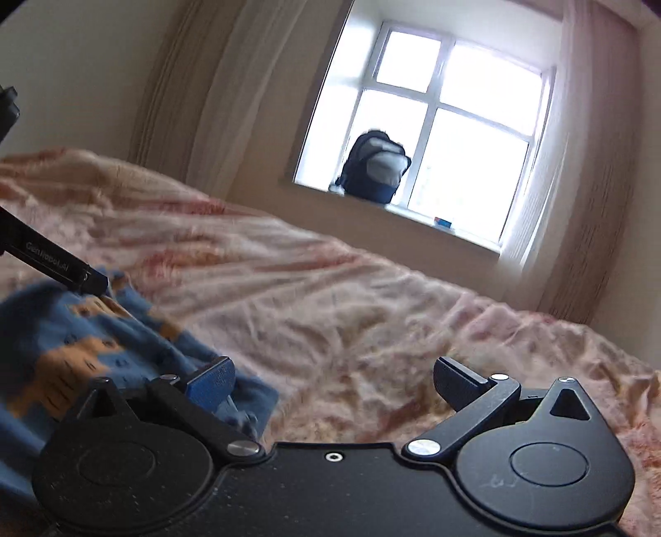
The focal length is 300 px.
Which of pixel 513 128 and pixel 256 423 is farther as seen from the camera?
pixel 513 128

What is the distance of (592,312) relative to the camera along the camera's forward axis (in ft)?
3.817

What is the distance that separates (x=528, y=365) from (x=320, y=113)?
69.04 inches

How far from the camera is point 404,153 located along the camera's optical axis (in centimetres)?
164.5

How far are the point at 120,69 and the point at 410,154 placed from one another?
87.64 inches

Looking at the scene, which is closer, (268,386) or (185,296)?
(268,386)

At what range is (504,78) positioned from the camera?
1.754 metres

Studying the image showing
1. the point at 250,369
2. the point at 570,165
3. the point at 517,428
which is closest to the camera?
the point at 517,428

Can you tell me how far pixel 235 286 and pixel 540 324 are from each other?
1.381 ft

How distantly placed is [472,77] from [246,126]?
5.732 feet

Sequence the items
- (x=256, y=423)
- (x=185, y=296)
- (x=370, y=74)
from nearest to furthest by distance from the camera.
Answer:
(x=256, y=423), (x=185, y=296), (x=370, y=74)

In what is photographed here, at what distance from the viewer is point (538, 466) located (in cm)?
4.4

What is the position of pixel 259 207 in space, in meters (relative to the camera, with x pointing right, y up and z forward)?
(-0.441, 0.446, 1.746)

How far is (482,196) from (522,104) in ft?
2.861

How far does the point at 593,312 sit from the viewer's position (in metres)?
1.161

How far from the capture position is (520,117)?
5.881ft

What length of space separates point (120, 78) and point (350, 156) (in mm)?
1744

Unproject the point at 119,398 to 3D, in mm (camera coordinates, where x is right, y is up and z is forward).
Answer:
(-57, -30, 63)

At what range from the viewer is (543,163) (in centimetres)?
120.9

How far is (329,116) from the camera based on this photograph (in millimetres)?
1766

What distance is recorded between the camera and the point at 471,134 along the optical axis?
1.934m

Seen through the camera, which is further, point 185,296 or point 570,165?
point 570,165

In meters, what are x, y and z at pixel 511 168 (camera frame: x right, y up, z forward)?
(1.283, 0.836, 1.880)
